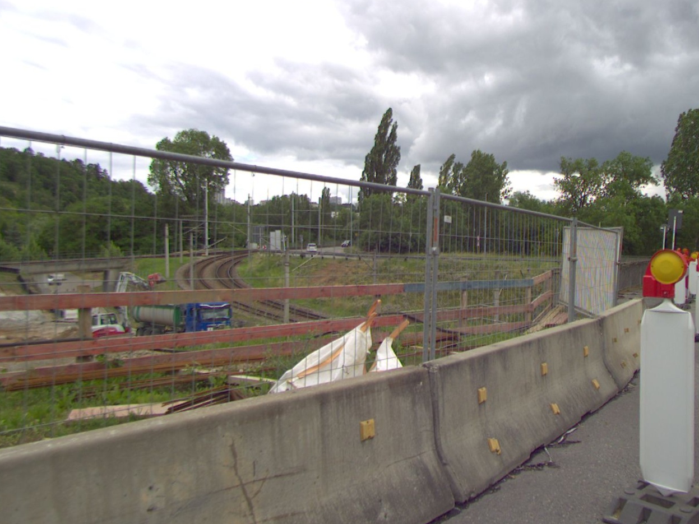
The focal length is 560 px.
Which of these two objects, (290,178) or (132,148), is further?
(290,178)

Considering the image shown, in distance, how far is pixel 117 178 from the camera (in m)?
2.66

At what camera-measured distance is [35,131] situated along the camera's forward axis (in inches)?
96.4

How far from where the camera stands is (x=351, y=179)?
144 inches

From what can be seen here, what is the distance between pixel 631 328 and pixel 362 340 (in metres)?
3.79

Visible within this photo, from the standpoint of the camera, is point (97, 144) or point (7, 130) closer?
point (7, 130)

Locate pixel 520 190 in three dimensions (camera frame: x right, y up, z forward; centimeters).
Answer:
(2292, 913, 7229)

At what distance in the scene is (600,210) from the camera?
2987 inches

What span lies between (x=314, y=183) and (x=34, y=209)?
1.51m

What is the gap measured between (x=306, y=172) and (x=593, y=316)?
430cm

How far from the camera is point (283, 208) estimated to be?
3.38 m

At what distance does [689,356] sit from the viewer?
804cm

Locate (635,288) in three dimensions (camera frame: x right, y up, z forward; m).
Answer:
(10.40, -0.93, 19.30)

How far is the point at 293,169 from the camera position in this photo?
3.35m

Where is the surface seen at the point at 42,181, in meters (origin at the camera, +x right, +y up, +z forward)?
(-1.26, 0.32, 2.45)

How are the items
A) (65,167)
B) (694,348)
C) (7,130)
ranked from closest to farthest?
(7,130)
(65,167)
(694,348)

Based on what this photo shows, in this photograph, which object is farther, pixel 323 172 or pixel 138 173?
pixel 323 172

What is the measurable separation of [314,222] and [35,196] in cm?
147

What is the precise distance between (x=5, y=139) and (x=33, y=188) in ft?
0.68

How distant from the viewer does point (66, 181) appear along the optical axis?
256 centimetres

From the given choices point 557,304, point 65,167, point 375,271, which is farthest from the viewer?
point 375,271

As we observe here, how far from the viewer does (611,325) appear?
6418mm

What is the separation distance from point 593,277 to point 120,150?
10.9 m
